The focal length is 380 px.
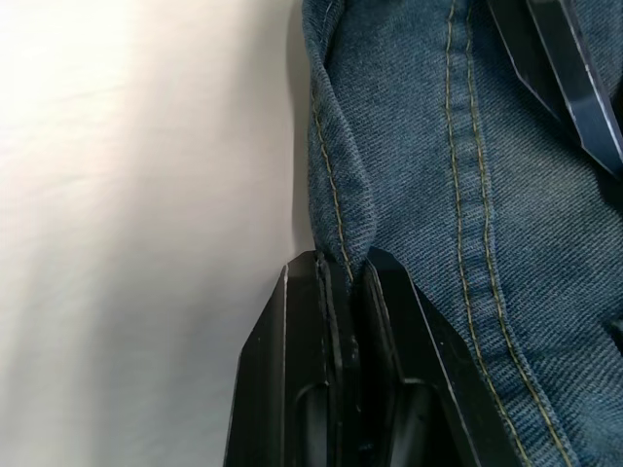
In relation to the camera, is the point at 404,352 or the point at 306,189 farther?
the point at 306,189

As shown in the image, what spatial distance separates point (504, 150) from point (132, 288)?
10.6 cm

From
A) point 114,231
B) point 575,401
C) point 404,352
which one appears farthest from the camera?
point 114,231

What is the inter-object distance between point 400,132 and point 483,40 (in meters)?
0.041

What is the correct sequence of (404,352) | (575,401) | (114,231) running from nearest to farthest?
(404,352), (575,401), (114,231)

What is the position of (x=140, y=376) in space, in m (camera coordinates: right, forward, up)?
(-0.041, 0.092, -0.036)

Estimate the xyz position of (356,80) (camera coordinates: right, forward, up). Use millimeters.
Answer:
(12, 102, 40)

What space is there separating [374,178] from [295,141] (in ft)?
0.086

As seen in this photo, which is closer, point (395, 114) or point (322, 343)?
point (322, 343)

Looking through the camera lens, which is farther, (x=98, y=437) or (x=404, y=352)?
(x=98, y=437)

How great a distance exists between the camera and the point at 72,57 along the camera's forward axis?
11.9cm

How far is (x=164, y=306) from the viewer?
98mm

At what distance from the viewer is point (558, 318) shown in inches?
3.60

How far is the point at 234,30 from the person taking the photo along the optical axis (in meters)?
0.124

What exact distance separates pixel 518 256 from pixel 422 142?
0.038m

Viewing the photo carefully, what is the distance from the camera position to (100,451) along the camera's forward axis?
0.285ft

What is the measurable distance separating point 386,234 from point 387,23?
0.194 ft

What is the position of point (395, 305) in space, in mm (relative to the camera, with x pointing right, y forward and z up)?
(15, 67, -13)

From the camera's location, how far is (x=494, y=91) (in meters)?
0.110

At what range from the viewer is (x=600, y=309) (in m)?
0.093

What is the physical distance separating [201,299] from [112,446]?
3.8 cm

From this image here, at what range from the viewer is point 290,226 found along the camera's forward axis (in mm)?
102

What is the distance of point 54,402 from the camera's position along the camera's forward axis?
0.295 feet
